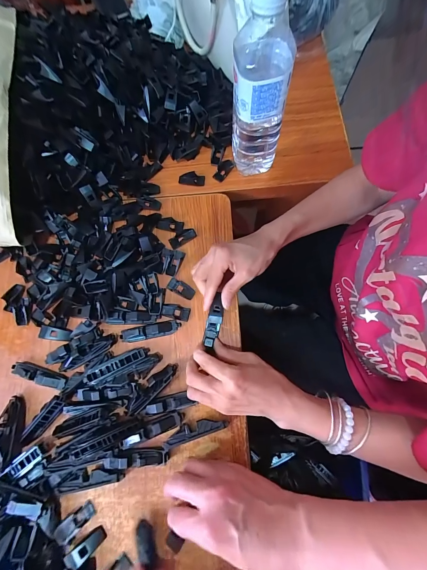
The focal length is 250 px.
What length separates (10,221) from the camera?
321 mm

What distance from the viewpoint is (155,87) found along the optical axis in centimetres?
40.1

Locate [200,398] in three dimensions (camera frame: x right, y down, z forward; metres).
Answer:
(-0.015, 0.129, 0.290)

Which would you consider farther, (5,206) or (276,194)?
(276,194)

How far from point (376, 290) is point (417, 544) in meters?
0.224

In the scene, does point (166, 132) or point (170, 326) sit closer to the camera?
point (170, 326)

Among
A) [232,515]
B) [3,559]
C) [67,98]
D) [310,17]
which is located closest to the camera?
[232,515]

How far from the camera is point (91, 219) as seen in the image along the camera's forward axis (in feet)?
1.334

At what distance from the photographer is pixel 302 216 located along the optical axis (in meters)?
0.339

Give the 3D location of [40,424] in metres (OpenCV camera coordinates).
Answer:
(-0.218, 0.176, 0.320)

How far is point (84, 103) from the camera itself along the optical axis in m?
0.380

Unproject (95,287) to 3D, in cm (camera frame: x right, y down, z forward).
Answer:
(-16.7, 0.3, 35.8)

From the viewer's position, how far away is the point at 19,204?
1.186ft

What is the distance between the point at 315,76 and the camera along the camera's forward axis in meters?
0.455

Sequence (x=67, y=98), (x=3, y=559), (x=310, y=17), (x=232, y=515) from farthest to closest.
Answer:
(x=310, y=17)
(x=67, y=98)
(x=3, y=559)
(x=232, y=515)

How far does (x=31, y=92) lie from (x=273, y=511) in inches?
23.00

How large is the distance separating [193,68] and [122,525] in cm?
65.3

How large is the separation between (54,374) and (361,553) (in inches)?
14.68

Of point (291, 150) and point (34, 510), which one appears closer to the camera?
point (34, 510)

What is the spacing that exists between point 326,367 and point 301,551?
273mm

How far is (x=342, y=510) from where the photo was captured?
230mm

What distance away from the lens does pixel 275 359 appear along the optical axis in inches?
18.66

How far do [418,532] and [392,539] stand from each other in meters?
0.020
